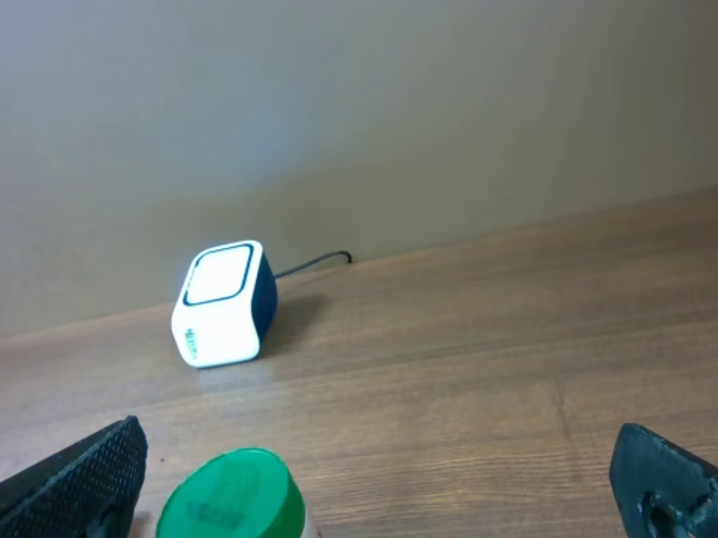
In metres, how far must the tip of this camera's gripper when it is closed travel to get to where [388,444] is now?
0.269

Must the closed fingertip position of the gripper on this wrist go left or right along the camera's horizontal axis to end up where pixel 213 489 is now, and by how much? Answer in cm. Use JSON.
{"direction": "left", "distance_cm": 7.5}

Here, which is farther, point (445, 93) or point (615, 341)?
point (445, 93)

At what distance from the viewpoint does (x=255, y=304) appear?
502 millimetres

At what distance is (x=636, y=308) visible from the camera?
402 millimetres

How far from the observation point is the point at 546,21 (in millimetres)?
497

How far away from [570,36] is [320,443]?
47.4cm

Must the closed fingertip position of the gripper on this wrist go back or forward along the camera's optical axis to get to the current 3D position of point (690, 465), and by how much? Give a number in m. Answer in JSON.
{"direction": "back", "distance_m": 0.023}

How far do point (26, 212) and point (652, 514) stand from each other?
30.76 inches

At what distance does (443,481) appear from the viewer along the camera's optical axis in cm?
30.5

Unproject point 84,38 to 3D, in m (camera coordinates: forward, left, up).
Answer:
(0.557, 0.310, 0.262)

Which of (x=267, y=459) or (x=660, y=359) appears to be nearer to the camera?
(x=267, y=459)

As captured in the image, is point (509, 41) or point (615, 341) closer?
point (615, 341)

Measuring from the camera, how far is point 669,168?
1.803 ft

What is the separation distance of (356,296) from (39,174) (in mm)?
446

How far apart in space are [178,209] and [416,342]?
1.236 feet

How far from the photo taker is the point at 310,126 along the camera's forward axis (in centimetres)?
57.5

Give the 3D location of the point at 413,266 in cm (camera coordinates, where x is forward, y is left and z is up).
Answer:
(59.3, -6.7, 0.3)

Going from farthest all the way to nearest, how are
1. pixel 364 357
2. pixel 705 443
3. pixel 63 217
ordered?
1. pixel 63 217
2. pixel 364 357
3. pixel 705 443

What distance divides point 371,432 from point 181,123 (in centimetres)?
43.6

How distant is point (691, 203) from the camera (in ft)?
1.749

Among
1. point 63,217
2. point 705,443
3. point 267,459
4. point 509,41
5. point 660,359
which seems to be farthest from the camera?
point 63,217

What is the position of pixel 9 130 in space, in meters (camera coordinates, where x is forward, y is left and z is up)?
(0.618, 0.435, 0.173)

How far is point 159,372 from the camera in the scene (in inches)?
21.07

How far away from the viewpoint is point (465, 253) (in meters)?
0.582

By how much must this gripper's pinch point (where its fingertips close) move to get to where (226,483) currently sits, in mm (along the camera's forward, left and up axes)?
(146, 68, -71)

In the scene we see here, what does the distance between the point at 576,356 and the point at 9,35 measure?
68.7 cm
